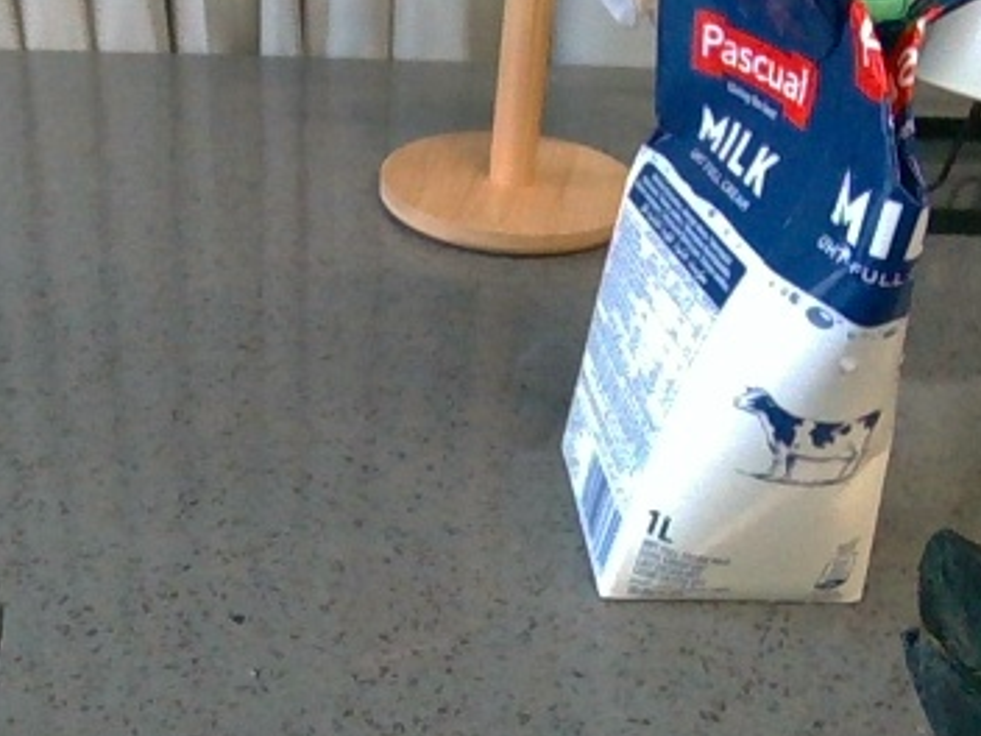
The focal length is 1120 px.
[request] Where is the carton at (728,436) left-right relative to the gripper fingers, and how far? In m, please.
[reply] Right: 0.086 meters.
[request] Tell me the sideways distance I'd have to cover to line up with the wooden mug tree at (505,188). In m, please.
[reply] Right: 0.073 meters.
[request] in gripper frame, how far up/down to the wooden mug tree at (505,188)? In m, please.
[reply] Down: 0.142 meters.
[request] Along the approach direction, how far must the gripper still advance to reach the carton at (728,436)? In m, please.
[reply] 0.138 meters.
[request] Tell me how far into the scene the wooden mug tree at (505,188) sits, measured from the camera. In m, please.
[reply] 0.527 meters.
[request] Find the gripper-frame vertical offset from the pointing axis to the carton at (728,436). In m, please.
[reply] Down: 0.089 meters.
